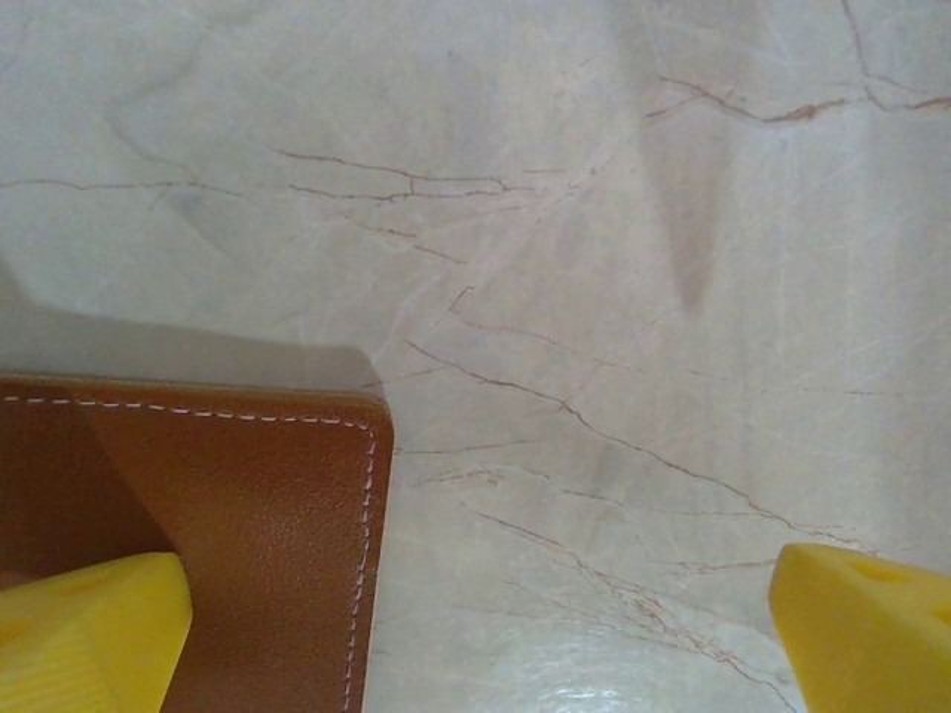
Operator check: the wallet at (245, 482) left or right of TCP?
Left
